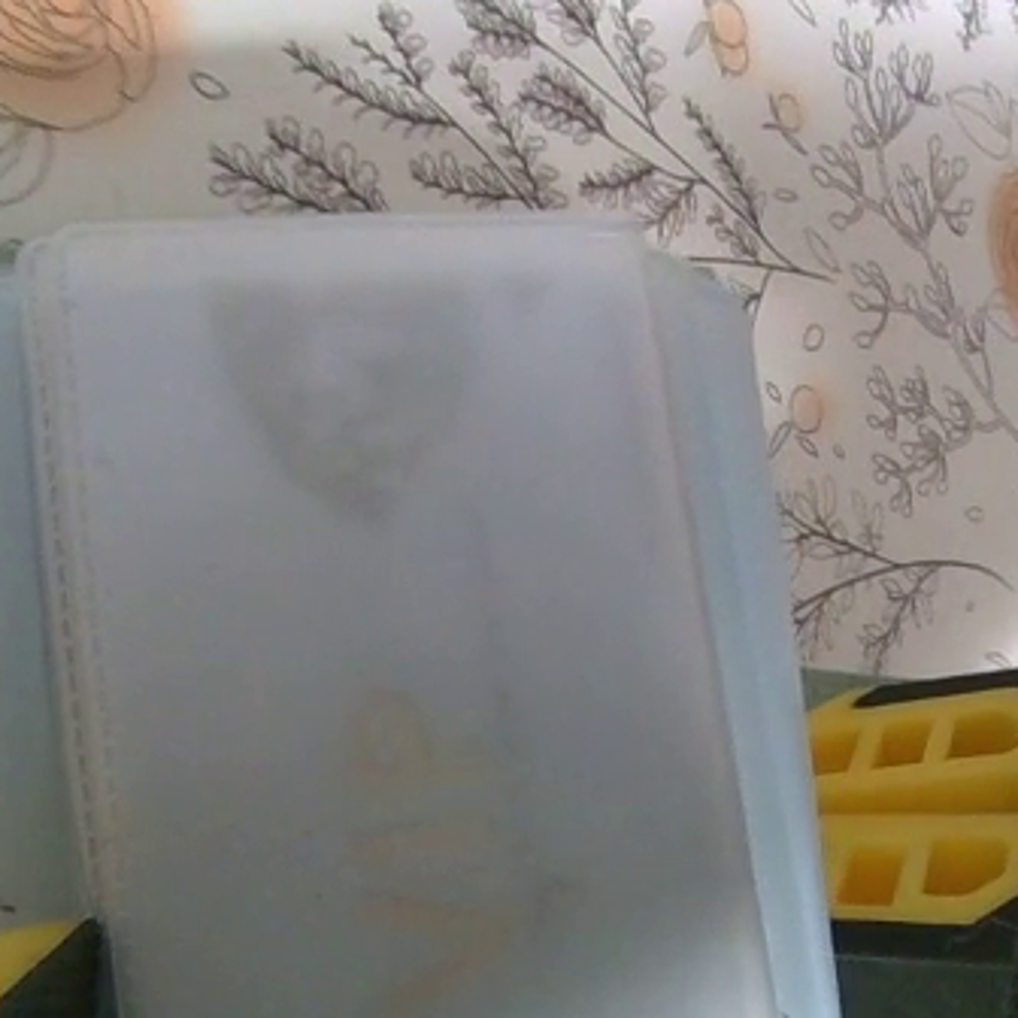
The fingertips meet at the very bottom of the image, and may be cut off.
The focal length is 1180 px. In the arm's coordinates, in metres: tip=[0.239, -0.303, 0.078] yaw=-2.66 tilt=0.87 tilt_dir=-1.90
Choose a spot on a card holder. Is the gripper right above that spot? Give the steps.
Card holder: pixel (419, 774)
Where the gripper would land: (510, 956)
Error right in the image ~ -0.006 m
Error up in the image ~ 0.016 m
Image right, in the arm's axes = (cos(yaw), sin(yaw)) = (cos(-2.66), sin(-2.66)) = (-0.886, -0.463)
Image up, in the arm's axes = (-sin(yaw), cos(yaw)) = (0.463, -0.886)
Move = error right * image right + error up * image up = -0.006 * (-0.886, -0.463) + 0.016 * (0.463, -0.886) = (0.013, -0.011) m
New position = tip + move = (0.239, -0.303) + (0.013, -0.011) = (0.252, -0.314) m
Distance to move = sqrt(0.013**2 + (-0.011)**2) = 0.017 m
Lined up (within 0.02 m)? 0.017 < 0.02, so yes
